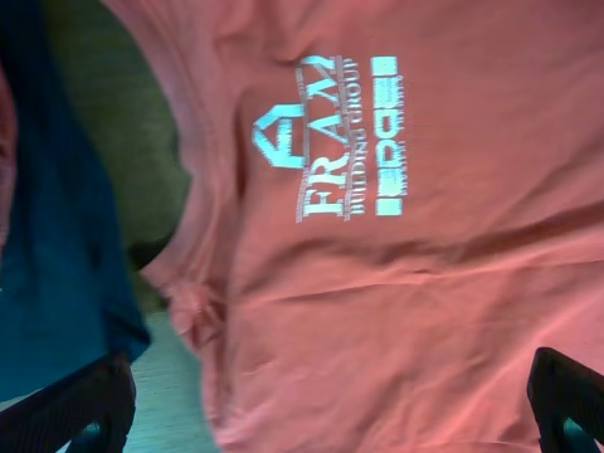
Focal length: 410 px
**Range to the surface at 444,58? Report lengths in metres. A rough figure will do. Reply in plain English.**
About 0.25m from the camera.

**Camera-to-surface at 370,225 range? Report lengths in metres. A rough figure will do. Reply in plain English.**
0.26m or so.

**Does the gap between the lens and the surface at 279,306 exceed 0.6m? True or false?**
false

